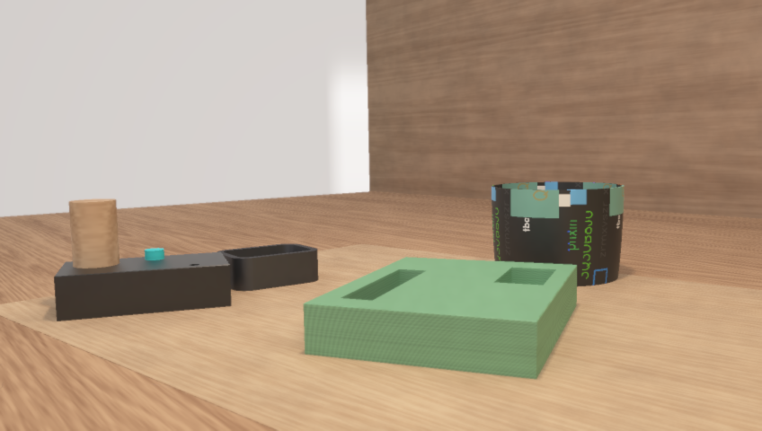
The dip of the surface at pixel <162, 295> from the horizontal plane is 90°.
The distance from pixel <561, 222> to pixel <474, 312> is 225mm.
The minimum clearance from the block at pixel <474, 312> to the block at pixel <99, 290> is 111mm.
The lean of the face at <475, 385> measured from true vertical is 90°.
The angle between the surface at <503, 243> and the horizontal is 87°.
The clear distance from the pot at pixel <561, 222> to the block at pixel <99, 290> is 232mm.
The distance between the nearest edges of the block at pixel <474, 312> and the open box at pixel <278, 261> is 97mm.
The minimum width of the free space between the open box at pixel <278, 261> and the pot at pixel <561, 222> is 157mm.
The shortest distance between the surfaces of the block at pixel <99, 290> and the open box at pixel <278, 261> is 6mm.
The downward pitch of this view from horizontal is 6°.
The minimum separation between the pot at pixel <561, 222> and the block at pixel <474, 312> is 60mm.
